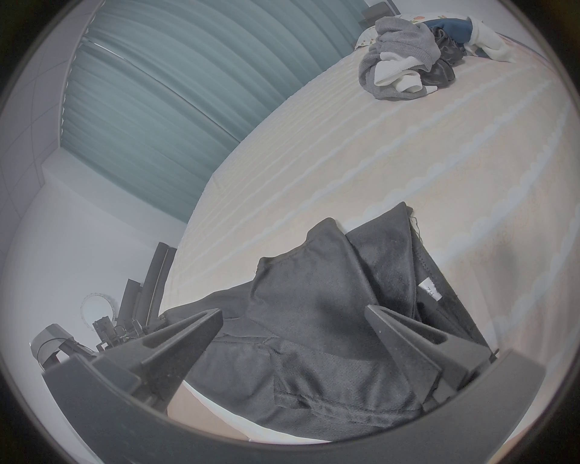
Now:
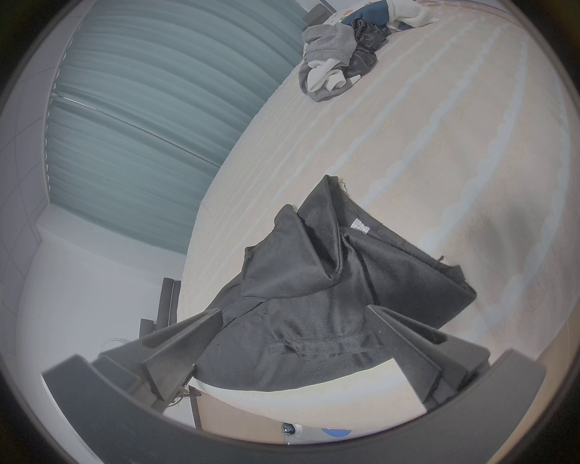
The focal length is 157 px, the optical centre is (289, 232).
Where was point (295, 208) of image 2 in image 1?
[342, 228]
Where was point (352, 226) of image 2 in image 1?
[422, 285]
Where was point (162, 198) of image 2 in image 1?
[173, 162]
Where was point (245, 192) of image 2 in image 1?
[267, 180]
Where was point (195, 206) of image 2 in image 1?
[205, 177]
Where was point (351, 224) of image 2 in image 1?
[420, 282]
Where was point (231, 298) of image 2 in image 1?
[230, 306]
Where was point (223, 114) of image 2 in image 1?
[255, 88]
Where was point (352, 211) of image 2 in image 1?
[424, 264]
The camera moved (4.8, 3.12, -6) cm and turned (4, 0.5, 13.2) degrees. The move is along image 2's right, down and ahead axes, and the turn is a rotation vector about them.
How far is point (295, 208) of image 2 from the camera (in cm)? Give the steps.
Same point in image 1: (342, 228)
Lens distortion: small
Without the rotation = (342, 228) rotated by (-4, -0.5, -13.2) degrees = (339, 227)
Shift in x = 339 - 295 = 44 px
Pixels from centre = 339 - 289 = 50 px
Depth = (focal length * move right - pixels from centre * move ahead) / shift = (157 * 4.8 - 50 * (-6)) / 44 = (753.6 - (-300)) / 44 = 1053.6 / 44 = 23.9 cm
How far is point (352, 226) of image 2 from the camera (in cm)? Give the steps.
Same point in image 1: (422, 285)
Lens distortion: too large to triangulate
Estimated depth ~ 15.9 cm
